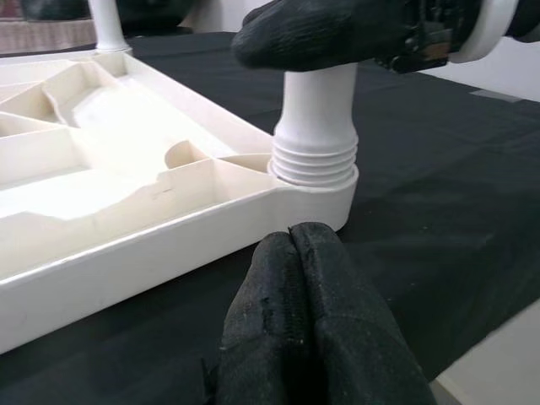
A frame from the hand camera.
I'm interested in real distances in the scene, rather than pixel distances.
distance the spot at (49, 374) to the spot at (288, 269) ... 11.7 cm.
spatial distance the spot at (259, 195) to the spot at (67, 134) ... 17.2 cm.
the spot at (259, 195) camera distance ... 17.8 cm.
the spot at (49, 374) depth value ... 13.1 cm.
